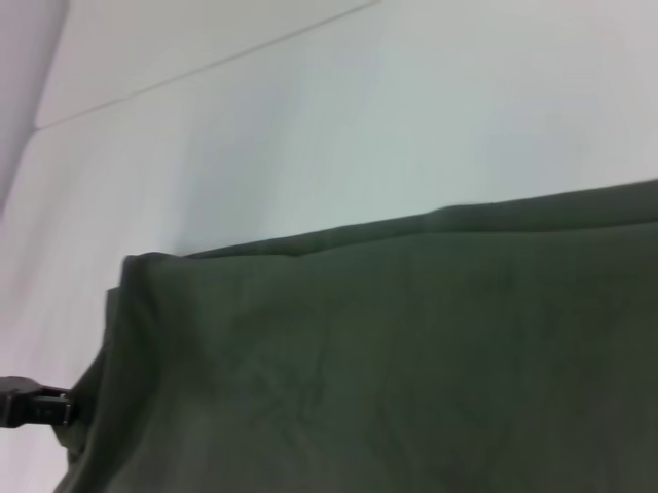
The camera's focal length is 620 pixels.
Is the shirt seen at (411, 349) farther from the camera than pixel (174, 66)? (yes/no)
No.

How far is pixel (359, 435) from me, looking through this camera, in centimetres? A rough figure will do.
36 centimetres.

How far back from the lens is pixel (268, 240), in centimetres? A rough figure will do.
47 centimetres.

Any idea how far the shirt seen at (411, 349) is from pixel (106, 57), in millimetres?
621 millimetres.

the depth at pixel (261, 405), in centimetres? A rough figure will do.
41 centimetres.

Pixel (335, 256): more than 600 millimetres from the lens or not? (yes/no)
No.

